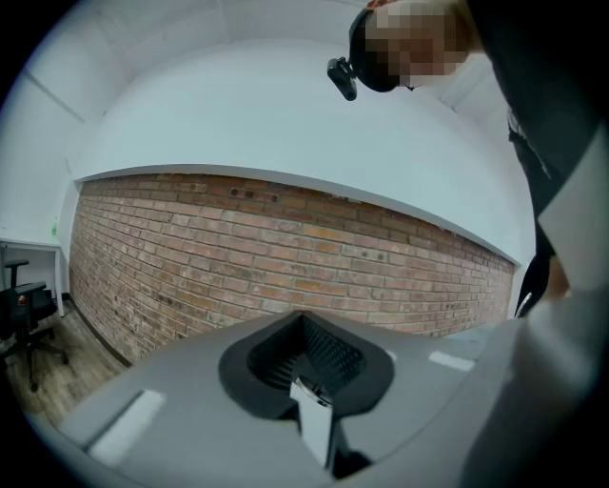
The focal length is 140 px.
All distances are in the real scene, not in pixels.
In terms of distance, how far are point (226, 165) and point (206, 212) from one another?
0.818 ft

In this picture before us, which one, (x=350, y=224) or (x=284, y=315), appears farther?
(x=350, y=224)

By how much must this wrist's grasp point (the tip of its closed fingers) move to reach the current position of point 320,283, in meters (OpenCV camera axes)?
(0.061, 0.118, 0.484)

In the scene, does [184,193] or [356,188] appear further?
[184,193]

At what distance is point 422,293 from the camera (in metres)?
0.63

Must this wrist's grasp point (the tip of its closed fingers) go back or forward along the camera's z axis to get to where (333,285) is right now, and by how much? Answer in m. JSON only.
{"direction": "forward", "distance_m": 0.487}

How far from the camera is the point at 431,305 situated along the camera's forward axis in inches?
24.67

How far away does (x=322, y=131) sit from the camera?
0.51 m

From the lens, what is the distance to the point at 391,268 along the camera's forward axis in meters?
0.62

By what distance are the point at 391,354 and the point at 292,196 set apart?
0.63m

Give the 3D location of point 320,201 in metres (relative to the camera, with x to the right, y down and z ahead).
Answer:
(0.072, -0.186, 0.627)

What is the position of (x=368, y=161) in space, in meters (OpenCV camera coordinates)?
(0.262, -0.330, 0.509)

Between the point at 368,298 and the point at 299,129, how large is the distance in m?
0.79

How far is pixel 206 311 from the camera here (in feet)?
1.78

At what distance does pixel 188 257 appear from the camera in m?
0.56

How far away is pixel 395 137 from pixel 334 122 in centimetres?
31.2

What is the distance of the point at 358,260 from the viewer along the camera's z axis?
24.22 inches

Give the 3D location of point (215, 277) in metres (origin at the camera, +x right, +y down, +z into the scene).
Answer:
(-0.385, 0.151, 0.562)

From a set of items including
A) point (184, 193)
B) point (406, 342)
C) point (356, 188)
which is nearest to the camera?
point (406, 342)

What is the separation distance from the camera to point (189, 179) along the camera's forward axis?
58.9 centimetres

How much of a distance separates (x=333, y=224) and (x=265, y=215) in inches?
11.83

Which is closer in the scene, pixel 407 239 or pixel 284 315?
pixel 284 315

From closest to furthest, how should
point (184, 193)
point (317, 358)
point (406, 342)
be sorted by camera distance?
point (406, 342), point (317, 358), point (184, 193)

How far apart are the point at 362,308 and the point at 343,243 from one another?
30.8 cm

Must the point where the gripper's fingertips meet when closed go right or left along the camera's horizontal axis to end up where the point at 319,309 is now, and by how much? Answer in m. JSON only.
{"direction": "right", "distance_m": 0.057}

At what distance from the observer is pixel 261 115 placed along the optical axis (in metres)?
0.49

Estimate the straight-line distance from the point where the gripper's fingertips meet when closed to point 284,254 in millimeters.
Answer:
493
